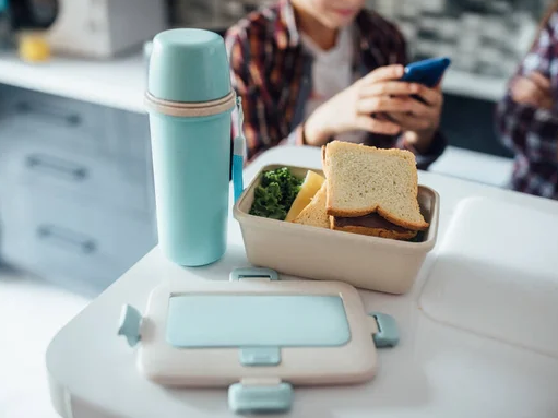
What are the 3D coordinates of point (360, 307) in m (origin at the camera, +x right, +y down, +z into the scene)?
(0.08, 0.10, 0.60)

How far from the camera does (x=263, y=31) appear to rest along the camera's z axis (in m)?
1.32

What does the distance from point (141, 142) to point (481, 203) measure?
999mm

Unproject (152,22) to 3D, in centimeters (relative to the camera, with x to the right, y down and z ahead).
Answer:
(-41, -60, 192)

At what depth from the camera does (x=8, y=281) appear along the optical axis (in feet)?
6.68

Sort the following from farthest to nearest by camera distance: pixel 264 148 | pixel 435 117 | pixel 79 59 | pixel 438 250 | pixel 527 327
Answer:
pixel 79 59, pixel 264 148, pixel 435 117, pixel 438 250, pixel 527 327

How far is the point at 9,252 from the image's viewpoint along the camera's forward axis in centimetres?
205

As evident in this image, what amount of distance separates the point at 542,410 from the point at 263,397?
24 centimetres

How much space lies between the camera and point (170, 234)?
67cm

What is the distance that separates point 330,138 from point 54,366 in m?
0.77

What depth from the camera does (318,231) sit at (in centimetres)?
61

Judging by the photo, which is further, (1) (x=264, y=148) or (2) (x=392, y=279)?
(1) (x=264, y=148)

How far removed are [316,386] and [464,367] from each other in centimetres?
15

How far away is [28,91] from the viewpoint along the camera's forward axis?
1673 mm

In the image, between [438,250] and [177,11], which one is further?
[177,11]

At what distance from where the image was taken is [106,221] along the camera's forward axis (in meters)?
1.78

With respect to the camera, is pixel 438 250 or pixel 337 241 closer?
pixel 337 241

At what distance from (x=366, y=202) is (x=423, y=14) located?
1387 millimetres

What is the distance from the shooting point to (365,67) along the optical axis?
1.44 meters

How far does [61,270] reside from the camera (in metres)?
1.96

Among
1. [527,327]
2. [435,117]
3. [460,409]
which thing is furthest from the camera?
[435,117]

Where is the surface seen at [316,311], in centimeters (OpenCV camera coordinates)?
(4, 10, 59)

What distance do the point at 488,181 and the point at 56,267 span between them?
1.37m
